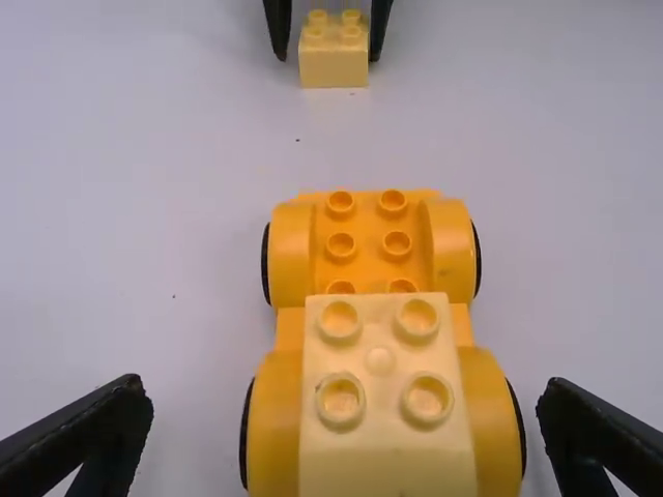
Operator: How far are the tips of the gripper jaws from the pale yellow brick at 384,444? Round it.
Robot: 2 centimeters
